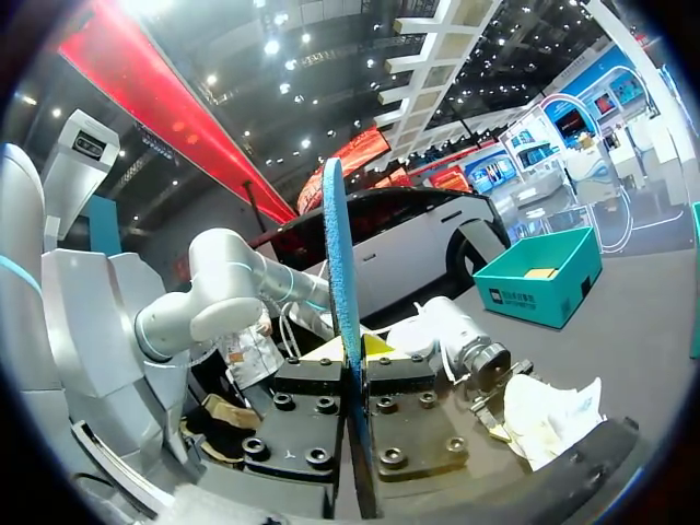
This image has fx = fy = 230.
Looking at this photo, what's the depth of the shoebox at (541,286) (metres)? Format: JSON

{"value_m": 0.405}

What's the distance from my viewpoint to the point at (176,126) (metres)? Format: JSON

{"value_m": 3.506}

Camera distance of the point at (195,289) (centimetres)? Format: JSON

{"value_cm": 32.3}

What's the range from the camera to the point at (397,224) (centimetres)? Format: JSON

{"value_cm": 273.9}

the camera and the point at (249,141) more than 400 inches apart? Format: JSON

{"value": false}

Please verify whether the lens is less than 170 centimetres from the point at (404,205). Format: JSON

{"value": false}

